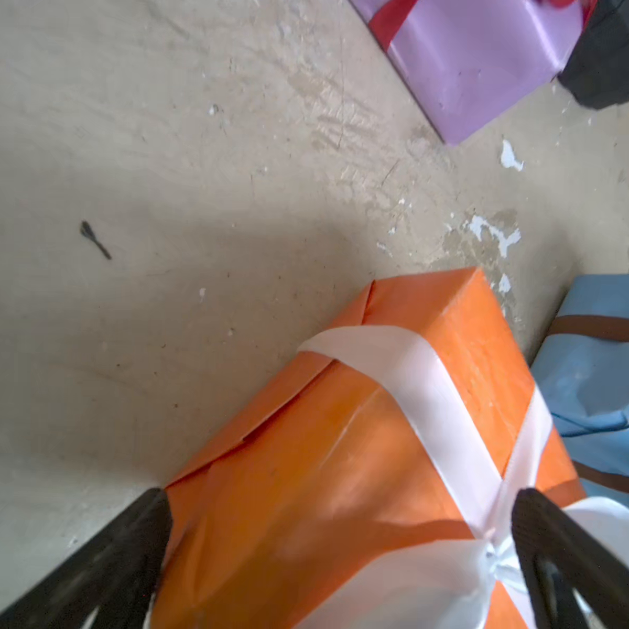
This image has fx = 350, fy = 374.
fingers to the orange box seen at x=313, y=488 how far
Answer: 1.2 cm
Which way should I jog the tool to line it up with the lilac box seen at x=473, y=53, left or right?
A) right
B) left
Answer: A
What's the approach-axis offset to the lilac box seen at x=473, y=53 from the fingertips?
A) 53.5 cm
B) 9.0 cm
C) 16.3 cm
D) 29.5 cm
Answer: C
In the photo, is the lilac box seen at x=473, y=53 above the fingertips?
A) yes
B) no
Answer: A
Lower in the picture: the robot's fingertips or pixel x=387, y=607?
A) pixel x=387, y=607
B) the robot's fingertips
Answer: A
